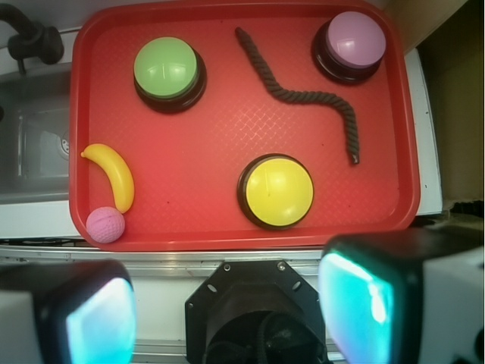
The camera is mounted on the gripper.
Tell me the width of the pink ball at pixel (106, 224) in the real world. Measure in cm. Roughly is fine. 4 cm.
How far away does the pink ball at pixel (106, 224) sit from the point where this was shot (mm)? 271 mm.
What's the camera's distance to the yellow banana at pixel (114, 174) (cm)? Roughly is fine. 28 cm.
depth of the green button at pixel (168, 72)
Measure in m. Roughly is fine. 0.27 m.
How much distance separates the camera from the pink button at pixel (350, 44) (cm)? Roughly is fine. 27 cm.
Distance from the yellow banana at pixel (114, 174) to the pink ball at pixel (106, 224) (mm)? 57 mm.
